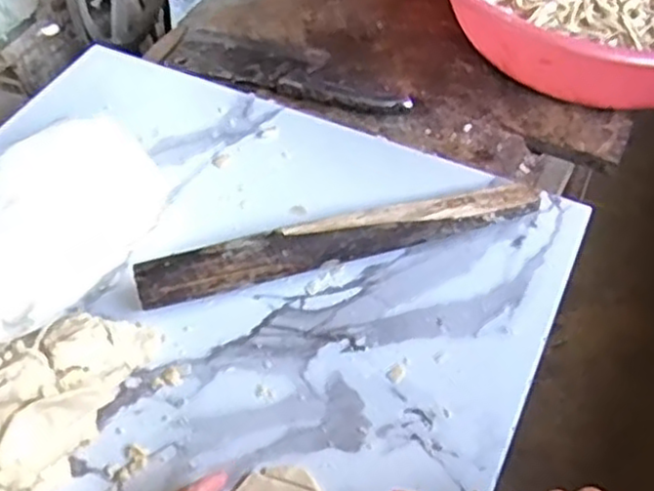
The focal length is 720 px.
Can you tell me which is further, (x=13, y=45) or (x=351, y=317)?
(x=13, y=45)

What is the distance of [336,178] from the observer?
24.34 inches

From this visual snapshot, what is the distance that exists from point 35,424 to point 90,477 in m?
0.053

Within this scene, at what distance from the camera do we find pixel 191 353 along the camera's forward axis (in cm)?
52.0

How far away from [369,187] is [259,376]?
0.630ft

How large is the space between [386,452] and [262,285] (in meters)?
0.159

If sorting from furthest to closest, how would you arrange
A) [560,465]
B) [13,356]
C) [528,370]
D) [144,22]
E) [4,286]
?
[560,465] → [144,22] → [4,286] → [528,370] → [13,356]

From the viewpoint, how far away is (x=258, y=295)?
545 mm

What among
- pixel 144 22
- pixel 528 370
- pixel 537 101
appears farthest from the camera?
pixel 144 22

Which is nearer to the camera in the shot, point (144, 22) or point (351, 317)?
point (351, 317)

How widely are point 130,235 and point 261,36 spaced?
28.1 cm

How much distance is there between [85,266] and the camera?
563 millimetres

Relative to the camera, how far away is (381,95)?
667 mm

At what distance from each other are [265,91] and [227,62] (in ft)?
0.185

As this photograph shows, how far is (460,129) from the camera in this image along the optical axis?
660mm

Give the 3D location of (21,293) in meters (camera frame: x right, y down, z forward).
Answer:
(-0.212, 0.034, 0.545)

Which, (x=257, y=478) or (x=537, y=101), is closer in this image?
(x=257, y=478)

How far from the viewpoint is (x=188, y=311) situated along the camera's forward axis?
539 millimetres

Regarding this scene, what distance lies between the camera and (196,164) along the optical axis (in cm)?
62.6

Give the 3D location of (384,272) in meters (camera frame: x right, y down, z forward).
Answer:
(0.045, 0.021, 0.551)

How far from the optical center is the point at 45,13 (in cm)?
105.7

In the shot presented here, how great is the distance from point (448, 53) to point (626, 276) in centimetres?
102.6

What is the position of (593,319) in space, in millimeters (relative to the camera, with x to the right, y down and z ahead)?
(591, 165, 1536)
